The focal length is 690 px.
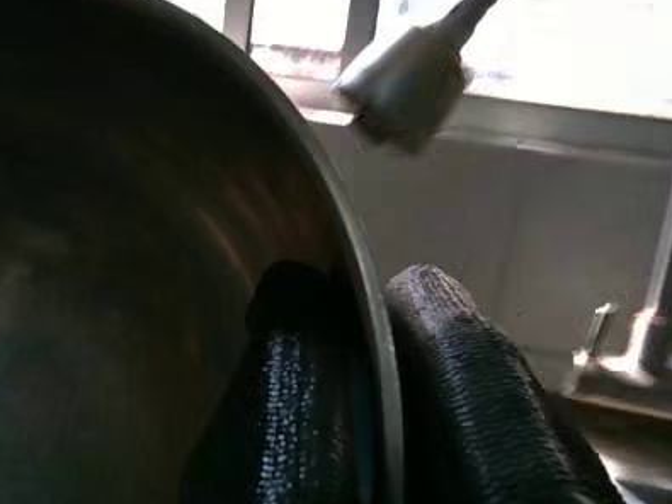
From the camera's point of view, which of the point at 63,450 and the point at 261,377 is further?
the point at 63,450

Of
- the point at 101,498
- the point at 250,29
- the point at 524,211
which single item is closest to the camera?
the point at 101,498

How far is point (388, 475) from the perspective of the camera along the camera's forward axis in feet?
0.223

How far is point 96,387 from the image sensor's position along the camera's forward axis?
0.125 meters

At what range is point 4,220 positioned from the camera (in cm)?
12.7

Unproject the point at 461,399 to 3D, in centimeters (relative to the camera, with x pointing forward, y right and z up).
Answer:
(6.7, 1.2, -1.4)

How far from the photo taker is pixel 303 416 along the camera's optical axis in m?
0.063

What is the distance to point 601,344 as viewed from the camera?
0.432 meters

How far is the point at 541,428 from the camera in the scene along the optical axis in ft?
0.208

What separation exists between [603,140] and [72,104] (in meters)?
0.530

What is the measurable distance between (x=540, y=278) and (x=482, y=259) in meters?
0.045

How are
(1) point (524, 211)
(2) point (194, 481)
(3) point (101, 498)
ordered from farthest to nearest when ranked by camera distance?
1. (1) point (524, 211)
2. (3) point (101, 498)
3. (2) point (194, 481)

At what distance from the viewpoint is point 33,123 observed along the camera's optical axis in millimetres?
120

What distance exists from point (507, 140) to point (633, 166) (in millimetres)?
100

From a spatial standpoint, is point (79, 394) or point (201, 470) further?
point (79, 394)

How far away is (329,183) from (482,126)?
53.3 cm

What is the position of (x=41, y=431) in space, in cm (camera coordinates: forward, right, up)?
(12.4, -5.4, -3.3)

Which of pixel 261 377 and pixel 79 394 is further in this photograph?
pixel 79 394

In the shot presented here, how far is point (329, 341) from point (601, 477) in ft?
0.092

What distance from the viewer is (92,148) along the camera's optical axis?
0.120 meters

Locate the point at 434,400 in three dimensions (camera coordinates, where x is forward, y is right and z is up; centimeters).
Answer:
(6.9, 1.0, -1.5)

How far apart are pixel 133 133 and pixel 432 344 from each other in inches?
2.68

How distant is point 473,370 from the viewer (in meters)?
0.070
